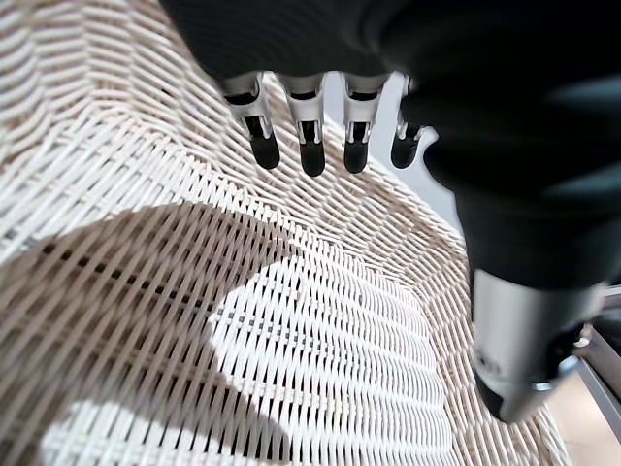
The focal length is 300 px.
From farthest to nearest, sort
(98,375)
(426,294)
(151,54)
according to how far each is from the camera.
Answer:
(426,294), (151,54), (98,375)

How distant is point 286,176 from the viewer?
0.725ft

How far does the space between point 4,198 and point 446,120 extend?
6.51 inches

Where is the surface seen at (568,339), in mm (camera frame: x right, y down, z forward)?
(53, 19, 64)

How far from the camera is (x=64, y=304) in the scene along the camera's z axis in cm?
11.8

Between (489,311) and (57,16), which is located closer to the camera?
(489,311)

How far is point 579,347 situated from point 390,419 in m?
0.161

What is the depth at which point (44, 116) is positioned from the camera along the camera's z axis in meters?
0.143

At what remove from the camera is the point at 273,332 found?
17.8 cm

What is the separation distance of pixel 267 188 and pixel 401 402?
181 mm

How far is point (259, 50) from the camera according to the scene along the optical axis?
6.8cm

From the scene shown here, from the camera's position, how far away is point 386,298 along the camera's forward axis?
26.7 centimetres

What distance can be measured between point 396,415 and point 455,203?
190mm

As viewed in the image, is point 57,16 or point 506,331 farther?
point 57,16

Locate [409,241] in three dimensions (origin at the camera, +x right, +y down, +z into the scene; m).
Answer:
(0.081, -0.008, 0.266)

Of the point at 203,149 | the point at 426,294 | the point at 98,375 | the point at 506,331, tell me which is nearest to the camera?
the point at 506,331

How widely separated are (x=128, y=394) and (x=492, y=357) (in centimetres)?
12.6

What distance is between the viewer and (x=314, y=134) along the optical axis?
134mm

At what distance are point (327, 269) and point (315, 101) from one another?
0.471 feet

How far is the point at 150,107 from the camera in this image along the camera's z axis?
0.611 feet

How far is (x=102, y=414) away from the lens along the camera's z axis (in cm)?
10.8

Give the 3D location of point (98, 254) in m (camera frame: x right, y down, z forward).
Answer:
(-0.098, 0.002, 0.136)

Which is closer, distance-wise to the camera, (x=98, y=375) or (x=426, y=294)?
(x=98, y=375)
